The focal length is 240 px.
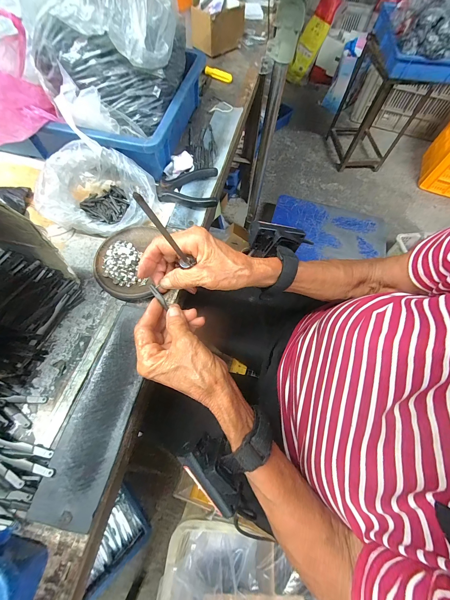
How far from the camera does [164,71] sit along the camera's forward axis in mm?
366

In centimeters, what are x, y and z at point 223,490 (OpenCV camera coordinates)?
(-0.1, 17.0, 21.6)

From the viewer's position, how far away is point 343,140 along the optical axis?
145.1cm

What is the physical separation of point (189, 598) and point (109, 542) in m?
0.37

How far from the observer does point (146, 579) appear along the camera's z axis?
65.3cm

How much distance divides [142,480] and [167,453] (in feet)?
0.33

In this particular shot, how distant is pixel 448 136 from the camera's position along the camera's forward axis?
1210 millimetres

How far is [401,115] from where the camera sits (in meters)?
1.45

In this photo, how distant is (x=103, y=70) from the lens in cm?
34.4

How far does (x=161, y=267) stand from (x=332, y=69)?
237.1 centimetres

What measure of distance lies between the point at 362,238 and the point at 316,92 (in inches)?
60.09

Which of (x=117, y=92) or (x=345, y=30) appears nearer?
(x=117, y=92)

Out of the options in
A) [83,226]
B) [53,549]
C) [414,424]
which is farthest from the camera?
[83,226]

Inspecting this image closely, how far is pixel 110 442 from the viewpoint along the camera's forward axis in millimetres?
240

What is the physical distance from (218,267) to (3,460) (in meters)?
0.27

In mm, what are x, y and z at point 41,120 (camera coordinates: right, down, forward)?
(-256, -252, 338)

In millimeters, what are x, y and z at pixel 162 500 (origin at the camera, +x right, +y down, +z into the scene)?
(-189, 601, 725)

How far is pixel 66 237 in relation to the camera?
0.36m

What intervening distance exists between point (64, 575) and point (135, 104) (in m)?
0.56

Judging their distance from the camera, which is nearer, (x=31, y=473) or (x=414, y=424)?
(x=414, y=424)

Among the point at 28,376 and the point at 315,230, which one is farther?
the point at 315,230

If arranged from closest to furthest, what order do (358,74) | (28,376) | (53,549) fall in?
1. (53,549)
2. (28,376)
3. (358,74)

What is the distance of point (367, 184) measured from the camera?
1343mm
